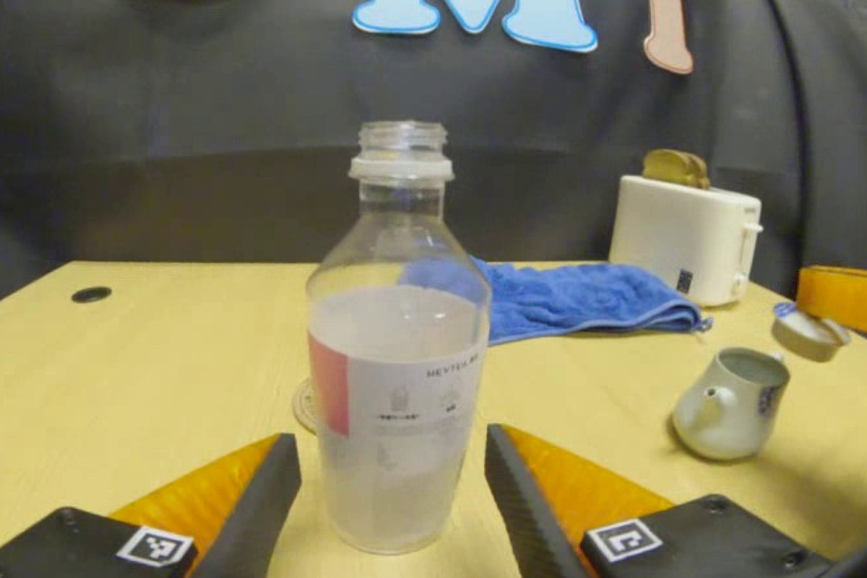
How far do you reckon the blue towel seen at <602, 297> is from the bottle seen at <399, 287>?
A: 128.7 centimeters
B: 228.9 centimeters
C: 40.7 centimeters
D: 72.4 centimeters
C
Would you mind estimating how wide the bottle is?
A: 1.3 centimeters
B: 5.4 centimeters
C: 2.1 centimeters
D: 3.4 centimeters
B
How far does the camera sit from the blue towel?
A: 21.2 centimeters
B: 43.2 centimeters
B
